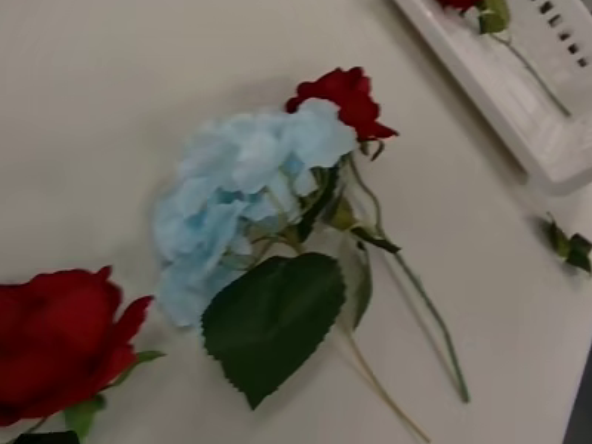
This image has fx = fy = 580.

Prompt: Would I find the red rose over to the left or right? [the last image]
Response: Left.

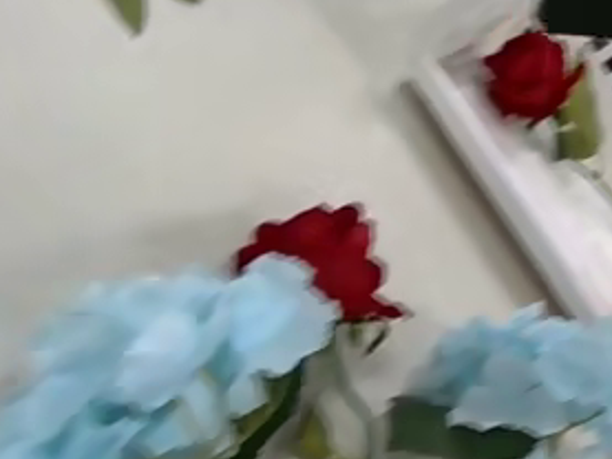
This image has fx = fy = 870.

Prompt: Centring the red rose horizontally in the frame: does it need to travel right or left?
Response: Left.

